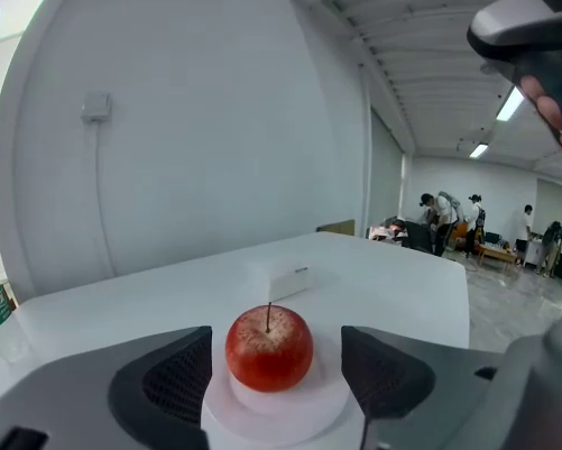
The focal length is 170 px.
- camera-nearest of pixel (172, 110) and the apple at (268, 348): apple at (268, 348)
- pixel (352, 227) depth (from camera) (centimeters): 151.0
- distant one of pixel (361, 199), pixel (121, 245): pixel (361, 199)
